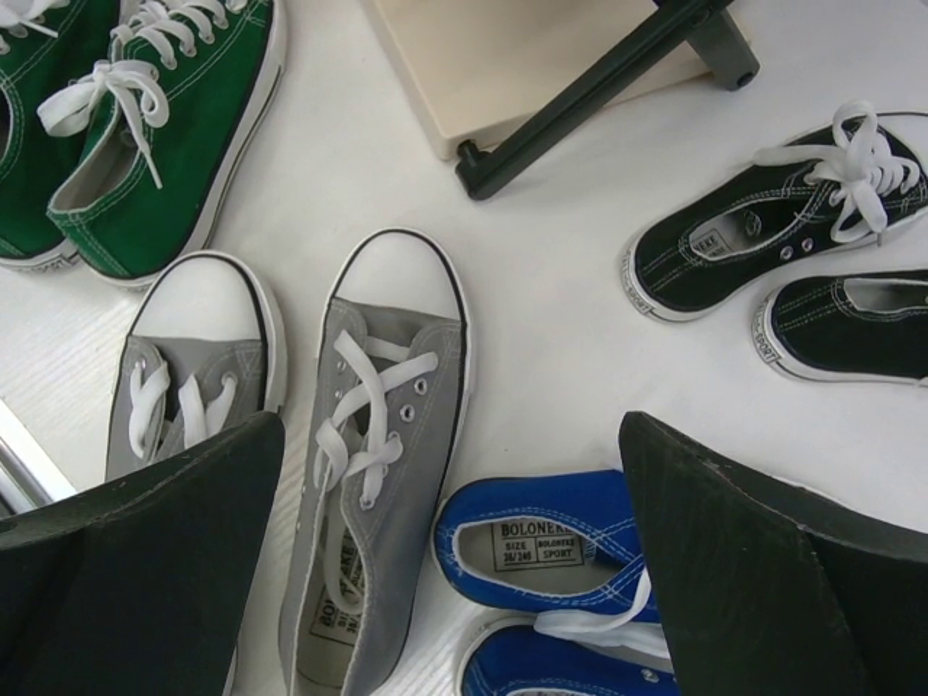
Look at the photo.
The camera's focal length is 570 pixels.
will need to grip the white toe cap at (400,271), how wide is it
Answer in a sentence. In reality, the white toe cap at (400,271) is 5.8 centimetres wide.
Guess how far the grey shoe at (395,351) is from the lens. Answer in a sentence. From the viewpoint of this photo, the grey shoe at (395,351) is 29.6 centimetres away.
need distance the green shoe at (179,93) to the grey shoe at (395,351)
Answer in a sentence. distance from the green shoe at (179,93) to the grey shoe at (395,351) is roughly 19.4 centimetres
